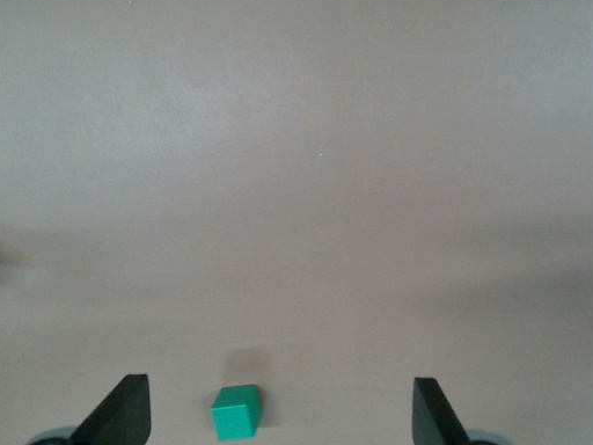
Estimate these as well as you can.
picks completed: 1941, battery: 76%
Can you see whether the spot at (400, 29) or the table at (277, 439) is farther from the camera?
table at (277, 439)
Depth to the spot at (271, 276), please. In centimeters, please. Just the number.
58.3
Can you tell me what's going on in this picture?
A small teal-green cube sits on a plain greyish surface between two dark gripper fingers at the bottom edge of the view.
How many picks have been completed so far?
1941 picks
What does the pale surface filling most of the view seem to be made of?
It looks like a smooth, slightly shiny manufactured material, though the exact kind isn't clear.
How much more depth does the spot at (308, 13) have than the spot at (111, 415) (centimeters)? Just the number.
39.4
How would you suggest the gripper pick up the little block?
Close the fingers on opposite sides
